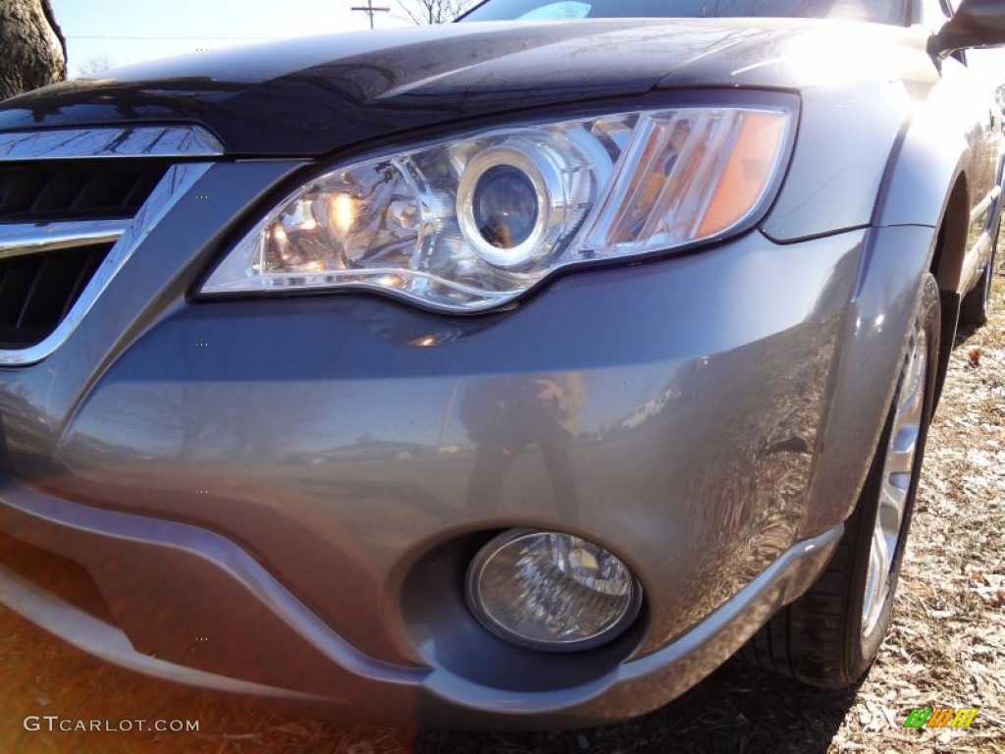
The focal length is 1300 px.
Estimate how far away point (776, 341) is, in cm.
118.1
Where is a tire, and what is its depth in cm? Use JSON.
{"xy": [869, 540], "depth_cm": 140.3}
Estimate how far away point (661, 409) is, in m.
1.133
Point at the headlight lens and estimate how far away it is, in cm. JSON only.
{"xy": [515, 207], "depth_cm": 122.8}
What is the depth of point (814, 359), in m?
1.216
